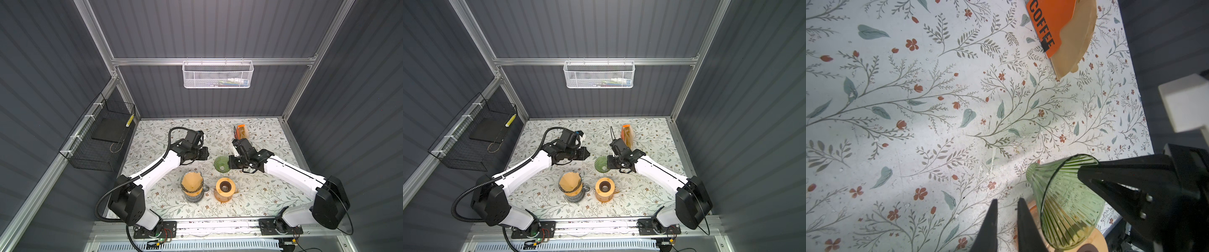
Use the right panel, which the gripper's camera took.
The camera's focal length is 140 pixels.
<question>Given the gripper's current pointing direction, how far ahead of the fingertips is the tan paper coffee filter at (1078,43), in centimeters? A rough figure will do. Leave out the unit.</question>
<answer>22</answer>
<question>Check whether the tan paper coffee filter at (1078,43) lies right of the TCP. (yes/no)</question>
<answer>Yes</answer>
